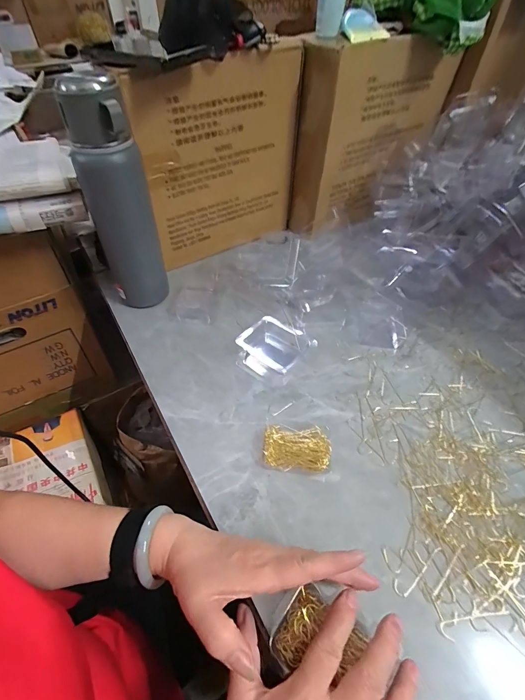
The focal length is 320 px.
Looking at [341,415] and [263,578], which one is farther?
[341,415]

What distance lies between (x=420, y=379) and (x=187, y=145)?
0.474 m

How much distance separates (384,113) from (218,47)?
0.298 m

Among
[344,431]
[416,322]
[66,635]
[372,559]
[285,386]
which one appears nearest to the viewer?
[66,635]

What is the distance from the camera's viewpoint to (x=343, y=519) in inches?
12.39

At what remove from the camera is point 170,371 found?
17.42 inches

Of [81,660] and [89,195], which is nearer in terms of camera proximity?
[81,660]

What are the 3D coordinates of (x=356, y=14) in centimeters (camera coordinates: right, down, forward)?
(13.6, -50.1, 56.3)

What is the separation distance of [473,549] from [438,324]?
0.319 m

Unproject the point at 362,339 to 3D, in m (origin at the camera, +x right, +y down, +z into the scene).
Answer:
(0.143, -0.009, 0.497)

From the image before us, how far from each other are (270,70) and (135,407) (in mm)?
679

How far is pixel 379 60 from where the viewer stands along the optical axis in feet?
1.765

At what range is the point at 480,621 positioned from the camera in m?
0.266

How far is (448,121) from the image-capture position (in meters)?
0.619

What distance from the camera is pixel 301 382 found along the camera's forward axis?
0.436 meters

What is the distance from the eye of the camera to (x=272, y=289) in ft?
1.790

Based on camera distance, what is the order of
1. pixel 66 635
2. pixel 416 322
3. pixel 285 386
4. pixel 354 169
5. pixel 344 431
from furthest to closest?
pixel 354 169, pixel 416 322, pixel 285 386, pixel 344 431, pixel 66 635

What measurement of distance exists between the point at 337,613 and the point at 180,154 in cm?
58.9

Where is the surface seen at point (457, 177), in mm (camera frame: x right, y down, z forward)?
(324, -284, 616)

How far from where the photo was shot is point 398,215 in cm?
62.2

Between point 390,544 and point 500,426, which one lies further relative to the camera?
point 500,426

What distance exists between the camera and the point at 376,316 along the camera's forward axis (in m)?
0.521

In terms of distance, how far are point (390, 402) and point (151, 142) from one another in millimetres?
483
